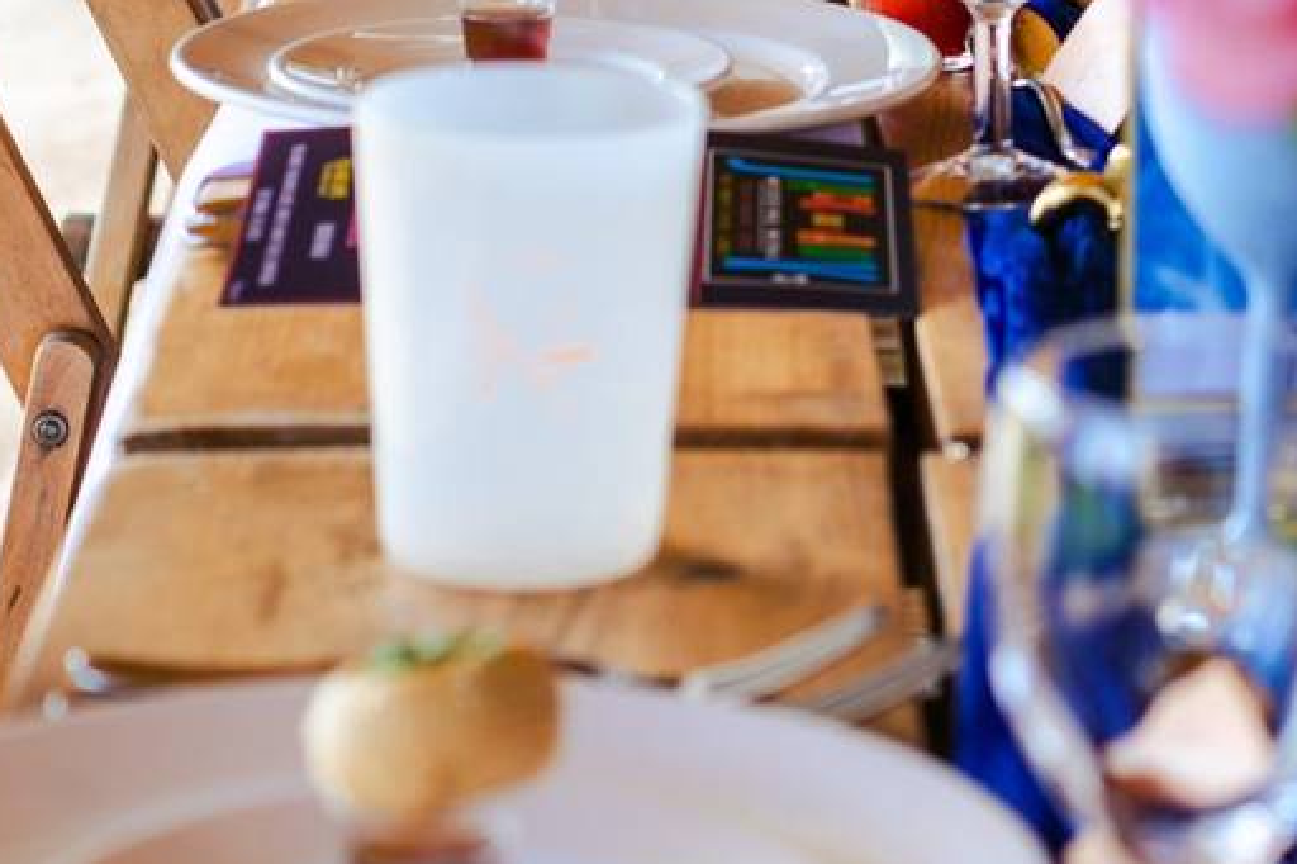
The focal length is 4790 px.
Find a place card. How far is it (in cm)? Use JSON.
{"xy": [743, 224], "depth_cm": 151.0}
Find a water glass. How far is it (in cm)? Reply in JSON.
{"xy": [523, 315], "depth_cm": 122.6}
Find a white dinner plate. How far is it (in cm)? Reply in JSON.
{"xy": [733, 21], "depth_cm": 172.1}
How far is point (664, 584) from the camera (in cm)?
126.6
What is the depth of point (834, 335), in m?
1.448
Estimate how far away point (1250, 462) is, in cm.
111.2
